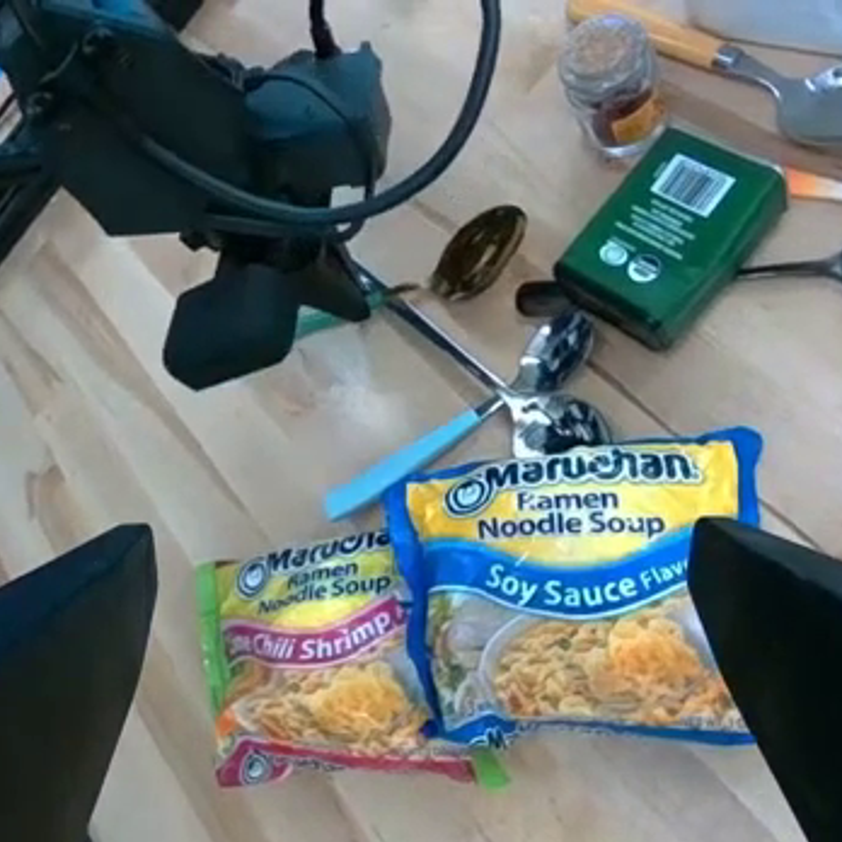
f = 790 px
fingertip-to-spice jar near <608, 71> displacement: right 0.09 metres, then up 0.08 metres, then forward 0.27 metres
wrist-cam gripper alignment to the green box near <676, 218>: right 0.12 metres, then up 0.02 metres
range to the green box near <676, 218>: 0.33 metres
